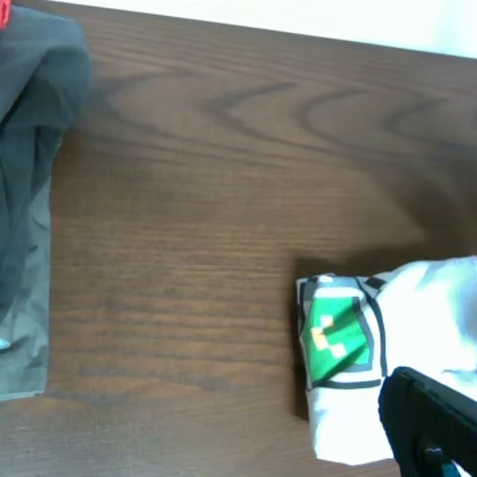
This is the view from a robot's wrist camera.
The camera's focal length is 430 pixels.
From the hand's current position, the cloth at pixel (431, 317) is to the right.
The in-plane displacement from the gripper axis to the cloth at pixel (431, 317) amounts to 19.3 centimeters right and 12.6 centimeters down.
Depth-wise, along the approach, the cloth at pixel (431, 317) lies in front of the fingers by 19.8 centimeters.
